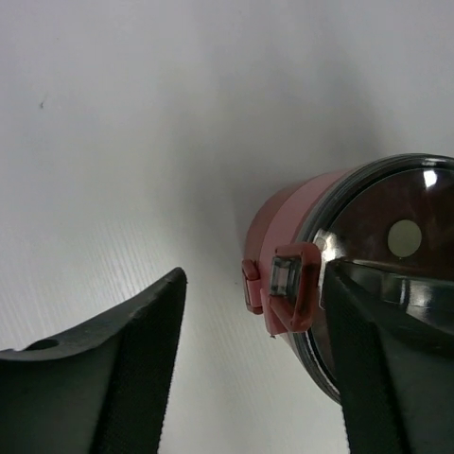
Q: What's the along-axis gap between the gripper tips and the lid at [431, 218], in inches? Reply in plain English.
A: That'd be 2.1 inches.
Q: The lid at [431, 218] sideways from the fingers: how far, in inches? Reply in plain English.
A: Something like 3.9 inches to the right.
